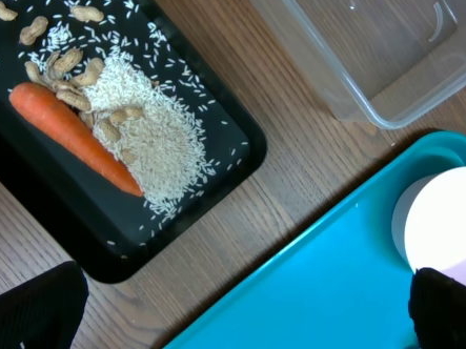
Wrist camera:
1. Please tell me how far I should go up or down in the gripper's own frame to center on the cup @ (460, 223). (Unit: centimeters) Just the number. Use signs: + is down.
13.0
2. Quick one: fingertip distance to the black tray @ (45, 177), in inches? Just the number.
11.0
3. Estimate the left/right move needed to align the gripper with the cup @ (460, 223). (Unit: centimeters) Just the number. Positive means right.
20.7
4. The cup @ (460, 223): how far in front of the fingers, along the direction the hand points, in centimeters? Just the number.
20.2
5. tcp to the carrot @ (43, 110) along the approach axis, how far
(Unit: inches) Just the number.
7.8
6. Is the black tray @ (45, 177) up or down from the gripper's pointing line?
down
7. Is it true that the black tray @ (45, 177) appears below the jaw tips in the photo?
no
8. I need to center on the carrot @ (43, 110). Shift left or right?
left
